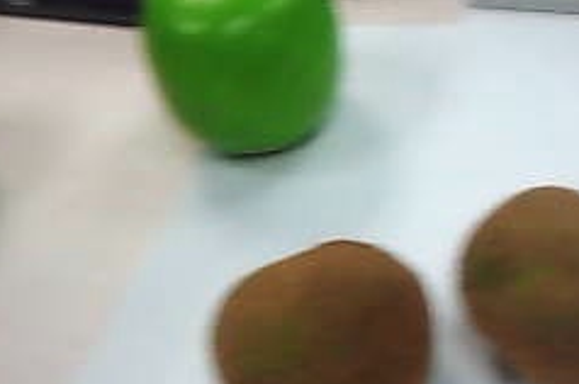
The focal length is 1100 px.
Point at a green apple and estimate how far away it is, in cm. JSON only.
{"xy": [239, 15], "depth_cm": 40.7}
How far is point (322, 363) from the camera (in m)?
0.316
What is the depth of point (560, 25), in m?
0.484
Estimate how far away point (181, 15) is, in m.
0.412
